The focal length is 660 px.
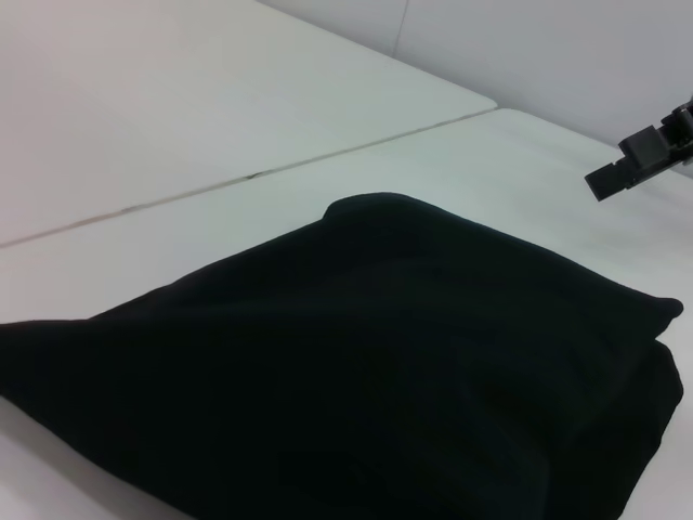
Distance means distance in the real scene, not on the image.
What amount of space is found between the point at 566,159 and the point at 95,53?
484 mm

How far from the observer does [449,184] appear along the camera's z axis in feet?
1.852

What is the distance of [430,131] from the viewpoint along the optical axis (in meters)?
0.675

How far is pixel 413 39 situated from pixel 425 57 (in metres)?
0.030

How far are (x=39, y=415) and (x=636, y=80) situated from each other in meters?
0.719

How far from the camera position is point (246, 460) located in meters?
0.252

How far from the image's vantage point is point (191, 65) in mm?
675

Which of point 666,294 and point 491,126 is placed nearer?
point 666,294

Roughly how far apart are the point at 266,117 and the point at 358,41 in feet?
1.287

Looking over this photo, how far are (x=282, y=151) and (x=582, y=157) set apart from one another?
1.168 feet

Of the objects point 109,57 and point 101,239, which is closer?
point 101,239

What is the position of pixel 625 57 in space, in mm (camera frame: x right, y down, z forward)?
(322, -232, 750)

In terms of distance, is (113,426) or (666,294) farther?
(666,294)

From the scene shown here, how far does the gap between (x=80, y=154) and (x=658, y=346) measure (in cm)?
38.7

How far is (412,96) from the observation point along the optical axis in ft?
2.517

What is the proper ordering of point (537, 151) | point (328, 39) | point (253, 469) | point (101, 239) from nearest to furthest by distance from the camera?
point (253, 469)
point (101, 239)
point (537, 151)
point (328, 39)

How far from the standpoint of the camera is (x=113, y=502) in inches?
9.12

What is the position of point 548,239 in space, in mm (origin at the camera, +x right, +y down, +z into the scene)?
(162, -19, 512)

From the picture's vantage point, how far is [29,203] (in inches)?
15.13

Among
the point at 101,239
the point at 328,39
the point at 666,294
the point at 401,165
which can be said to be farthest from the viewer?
the point at 328,39

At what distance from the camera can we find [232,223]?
0.419 m

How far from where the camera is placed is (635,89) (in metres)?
0.755

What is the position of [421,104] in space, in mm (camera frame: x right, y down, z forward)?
(94, -181, 750)
